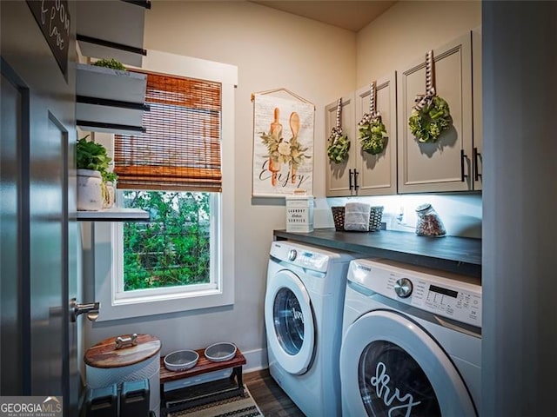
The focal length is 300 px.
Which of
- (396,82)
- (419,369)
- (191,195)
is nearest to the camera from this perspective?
(419,369)

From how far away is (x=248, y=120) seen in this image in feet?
7.45

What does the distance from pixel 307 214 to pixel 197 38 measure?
4.77ft

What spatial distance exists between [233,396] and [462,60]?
91.2 inches

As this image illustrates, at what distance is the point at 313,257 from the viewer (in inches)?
63.0

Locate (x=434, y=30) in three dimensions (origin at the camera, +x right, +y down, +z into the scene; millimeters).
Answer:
(1033, -1177, 1998)

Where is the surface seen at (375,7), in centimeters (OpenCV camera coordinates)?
(75, -155, 233)

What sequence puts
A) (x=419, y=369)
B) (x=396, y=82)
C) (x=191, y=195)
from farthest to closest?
1. (x=191, y=195)
2. (x=396, y=82)
3. (x=419, y=369)

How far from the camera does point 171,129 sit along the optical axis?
203 cm

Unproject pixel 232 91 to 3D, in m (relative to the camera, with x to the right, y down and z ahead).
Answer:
(-0.33, -0.85, 2.19)

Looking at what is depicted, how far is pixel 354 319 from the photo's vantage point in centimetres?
127

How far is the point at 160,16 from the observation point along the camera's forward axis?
6.57 feet

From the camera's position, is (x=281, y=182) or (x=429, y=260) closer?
(x=429, y=260)

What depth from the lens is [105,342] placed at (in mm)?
1731

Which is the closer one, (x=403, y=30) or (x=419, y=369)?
(x=419, y=369)

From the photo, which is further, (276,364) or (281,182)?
(281,182)

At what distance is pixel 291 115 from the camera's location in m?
2.41

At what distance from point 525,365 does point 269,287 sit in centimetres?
162

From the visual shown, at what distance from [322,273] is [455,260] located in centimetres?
63

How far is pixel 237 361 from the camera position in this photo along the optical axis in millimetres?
2004

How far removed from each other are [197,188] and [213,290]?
0.75 meters

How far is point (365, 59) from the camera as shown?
8.50 ft

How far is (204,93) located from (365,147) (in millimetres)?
1177
